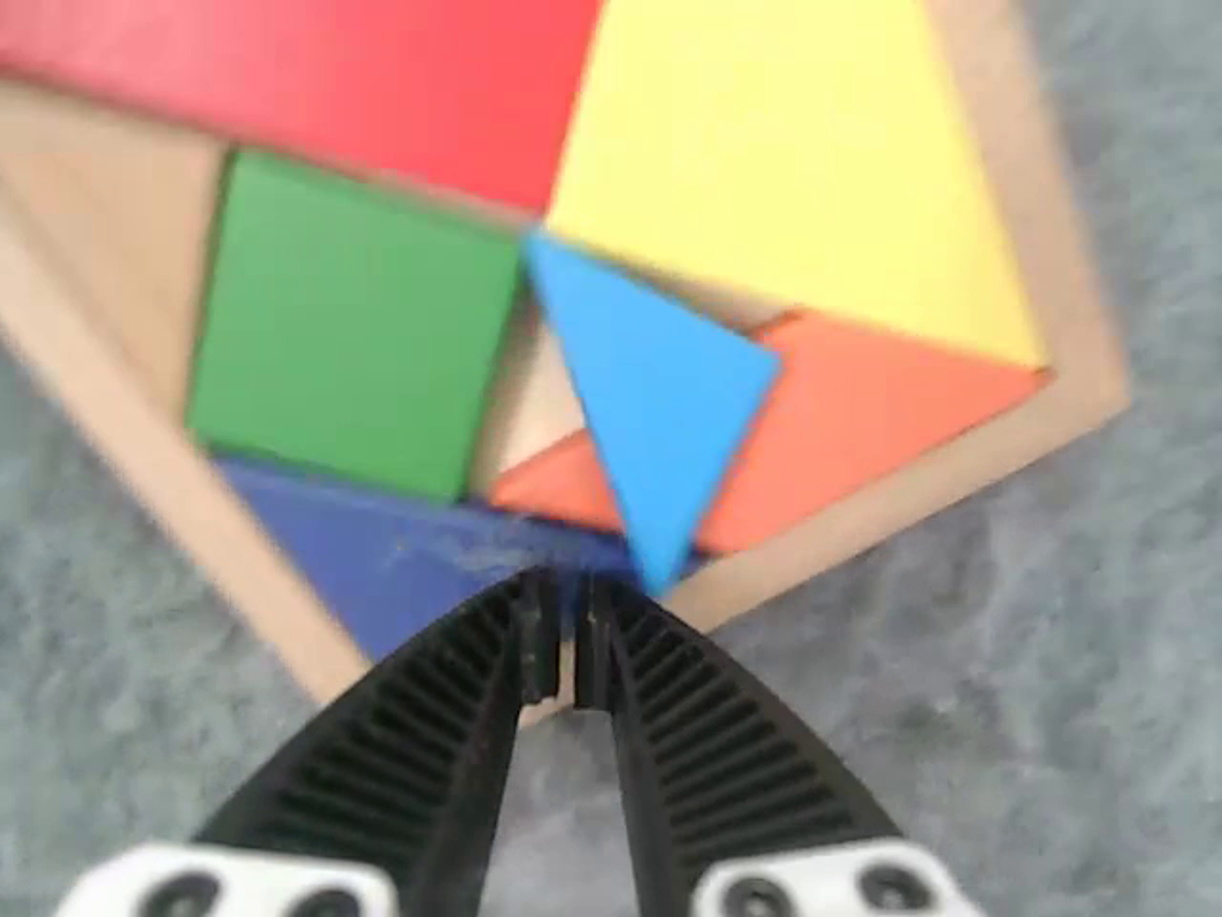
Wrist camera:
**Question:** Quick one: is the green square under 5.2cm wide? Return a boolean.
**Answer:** true

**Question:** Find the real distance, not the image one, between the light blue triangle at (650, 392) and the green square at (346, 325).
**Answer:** Straight line: 3.8cm.

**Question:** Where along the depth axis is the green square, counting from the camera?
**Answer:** Estimated at 10.5cm.

